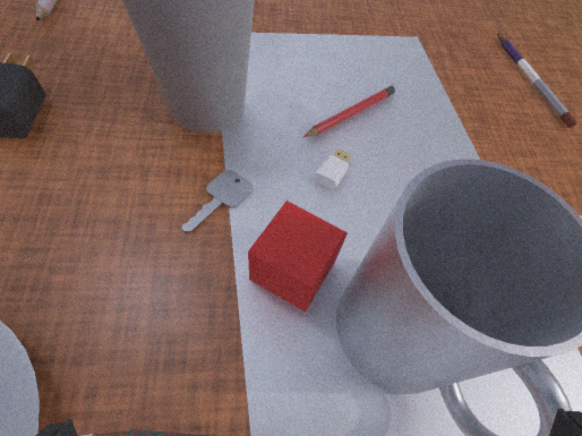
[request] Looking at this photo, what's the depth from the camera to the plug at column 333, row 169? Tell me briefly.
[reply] Maybe 0.253 meters.
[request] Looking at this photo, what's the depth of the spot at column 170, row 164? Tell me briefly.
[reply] Maybe 0.249 meters.
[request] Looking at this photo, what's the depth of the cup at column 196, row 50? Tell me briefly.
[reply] Maybe 0.203 meters.
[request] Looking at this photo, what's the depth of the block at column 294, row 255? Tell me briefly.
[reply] Maybe 0.182 meters.
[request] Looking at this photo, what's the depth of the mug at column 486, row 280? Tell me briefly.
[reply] Maybe 0.187 meters.
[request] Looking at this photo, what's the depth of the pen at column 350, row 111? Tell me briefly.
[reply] Maybe 0.288 meters.
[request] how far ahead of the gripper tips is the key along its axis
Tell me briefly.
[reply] Roughly 0.180 meters.
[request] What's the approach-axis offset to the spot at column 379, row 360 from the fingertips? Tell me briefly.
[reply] 0.077 meters forward.
